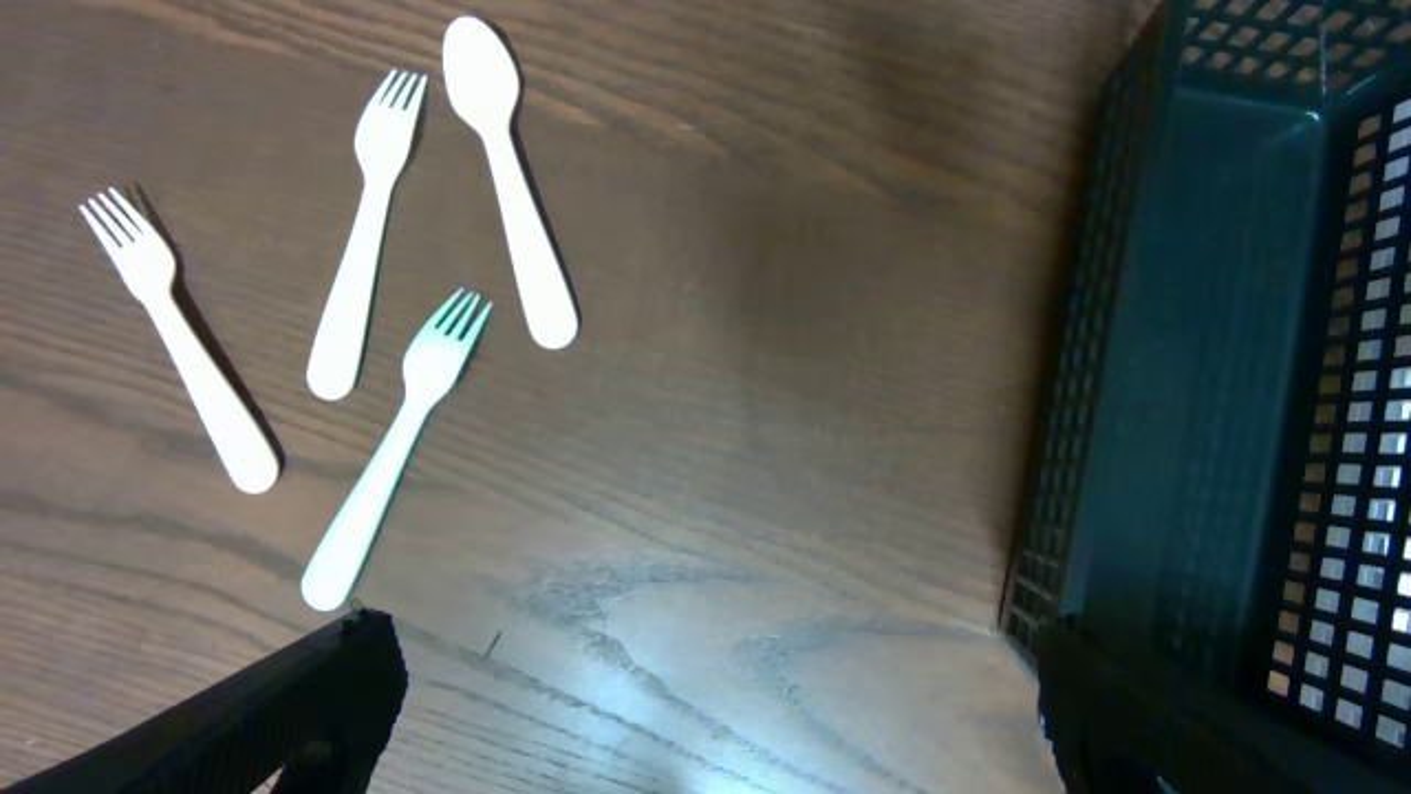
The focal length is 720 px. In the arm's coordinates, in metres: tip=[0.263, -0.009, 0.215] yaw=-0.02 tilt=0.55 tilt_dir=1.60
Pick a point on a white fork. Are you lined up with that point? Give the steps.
White fork: at (139, 252)
Spot straight below the gripper: (722, 520)
Gap right in the image ≈ -0.280 m
Gap up in the image ≈ 0.122 m
Image right, in the arm's axes = (cos(yaw), sin(yaw)) = (cos(-0.02), sin(-0.02)) = (1.000, -0.020)
Image up, in the arm's axes = (-sin(yaw), cos(yaw)) = (0.020, 1.000)
Move = gap right * image right + gap up * image up = -0.280 * (1.000, -0.020) + 0.122 * (0.020, 1.000) = (-0.278, 0.128) m
Goal = tip + move = (0.263, -0.009) + (-0.278, 0.128) = (-0.015, 0.119) m
Distance to move = sqrt((-0.278)^2 + 0.128^2) = 0.306 m
Lined up (within 0.02 m)? 0.306 >= 0.02, so no
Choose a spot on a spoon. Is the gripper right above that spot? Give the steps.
Spoon: at (481, 73)
Spot straight below the gripper: (722, 520)
Gap right in the image ≈ -0.115 m
Gap up in the image ≈ 0.207 m
Image right, in the arm's axes = (cos(yaw), sin(yaw)) = (cos(-0.02), sin(-0.02)) = (1.000, -0.020)
Image up, in the arm's axes = (-sin(yaw), cos(yaw)) = (0.020, 1.000)
Move = gap right * image right + gap up * image up = -0.115 * (1.000, -0.020) + 0.207 * (0.020, 1.000) = (-0.111, 0.209) m
Goal = tip + move = (0.263, -0.009) + (-0.111, 0.209) = (0.152, 0.200) m
Distance to move = sqrt((-0.111)^2 + 0.209^2) = 0.237 m
Lined up (within 0.02 m)? 0.237 >= 0.02, so no
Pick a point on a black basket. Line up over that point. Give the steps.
Black basket: at (1218, 552)
Spot straight below the gripper: (722, 520)
Gap right in the image ≈ 0.213 m
Gap up in the image ≈ -0.011 m
Image right, in the arm's axes = (cos(yaw), sin(yaw)) = (cos(-0.02), sin(-0.02)) = (1.000, -0.020)
Image up, in the arm's axes = (-sin(yaw), cos(yaw)) = (0.020, 1.000)
Move = gap right * image right + gap up * image up = 0.213 * (1.000, -0.020) + (-0.011) * (0.020, 1.000) = (0.213, -0.015) m
Goal = tip + move = (0.263, -0.009) + (0.213, -0.015) = (0.476, -0.024) m
Distance to move = sqrt(0.213^2 + (-0.015)^2) = 0.214 m
Lined up before the move (within 0.02 m)? 0.214 >= 0.02, so no
